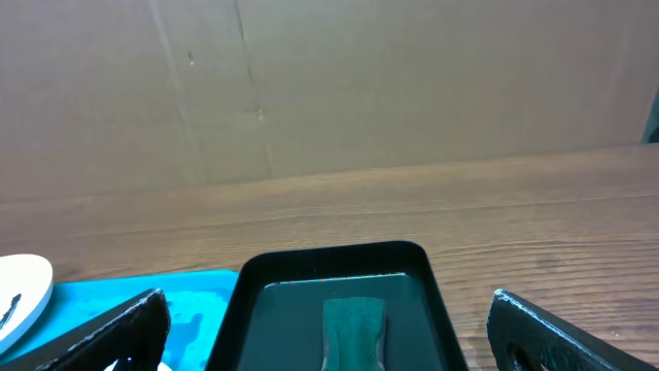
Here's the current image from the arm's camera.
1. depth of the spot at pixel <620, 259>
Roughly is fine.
343 mm
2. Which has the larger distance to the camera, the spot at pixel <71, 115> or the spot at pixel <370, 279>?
The spot at pixel <71, 115>
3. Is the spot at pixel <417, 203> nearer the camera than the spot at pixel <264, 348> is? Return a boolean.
False
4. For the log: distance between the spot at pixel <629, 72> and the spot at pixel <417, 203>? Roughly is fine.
421 mm
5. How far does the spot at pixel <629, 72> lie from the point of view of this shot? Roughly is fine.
542 mm
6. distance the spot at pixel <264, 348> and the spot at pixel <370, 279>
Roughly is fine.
128 mm
